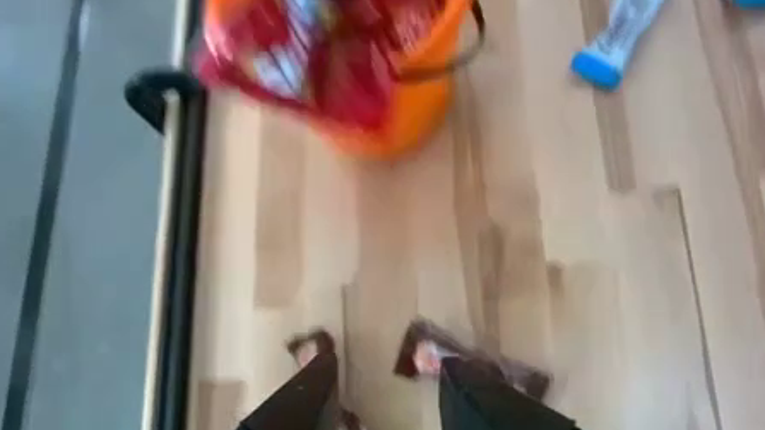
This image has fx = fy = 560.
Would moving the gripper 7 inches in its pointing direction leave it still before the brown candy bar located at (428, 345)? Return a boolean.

True

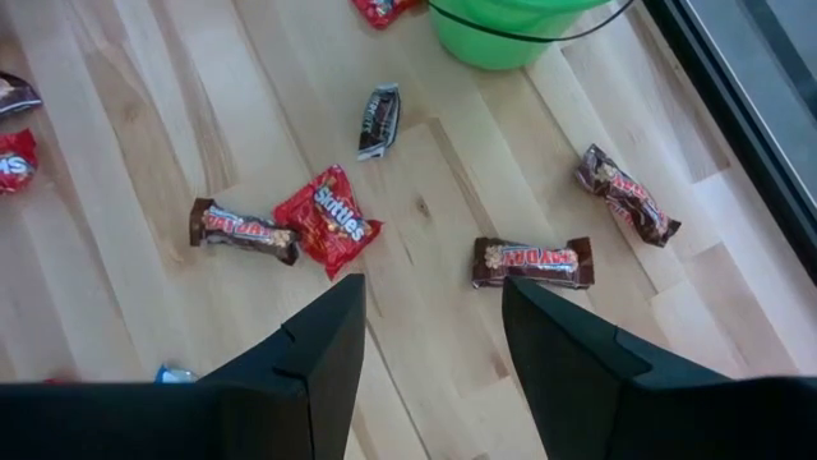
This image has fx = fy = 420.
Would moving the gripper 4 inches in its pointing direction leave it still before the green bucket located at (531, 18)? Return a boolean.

True

